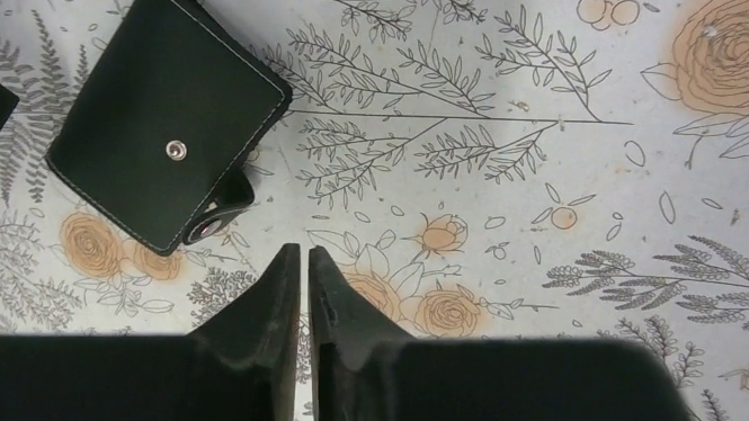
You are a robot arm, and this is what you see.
How wide is the black card holder at 180,102, for grasping purposes? Round it.
=> 8 centimeters.
If I'm looking through this camera, how far away is the black card holder at 180,102? Round it.
=> 20 centimeters.
